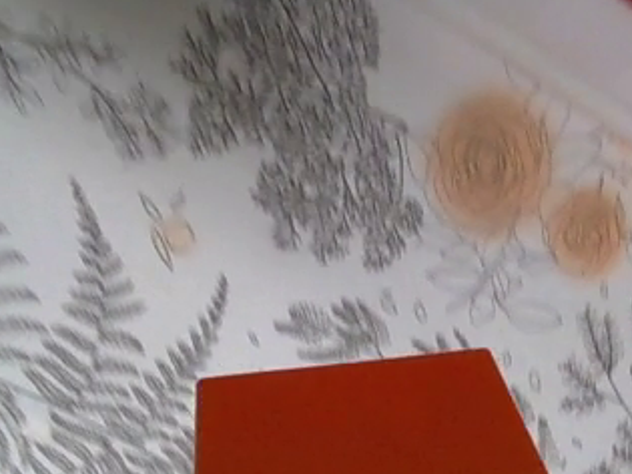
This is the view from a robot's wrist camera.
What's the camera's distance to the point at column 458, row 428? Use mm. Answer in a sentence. The point at column 458, row 428 is at a depth of 79mm.
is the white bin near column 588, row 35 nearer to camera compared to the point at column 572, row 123 Yes.
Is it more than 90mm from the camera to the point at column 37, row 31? Yes.
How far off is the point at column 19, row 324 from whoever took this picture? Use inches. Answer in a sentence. The point at column 19, row 324 lies at roughly 7.4in from the camera.
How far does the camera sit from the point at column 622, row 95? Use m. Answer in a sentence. The distance from the camera to the point at column 622, row 95 is 0.194m.
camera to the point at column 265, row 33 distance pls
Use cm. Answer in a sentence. The point at column 265, row 33 lies at roughly 19.9cm from the camera.
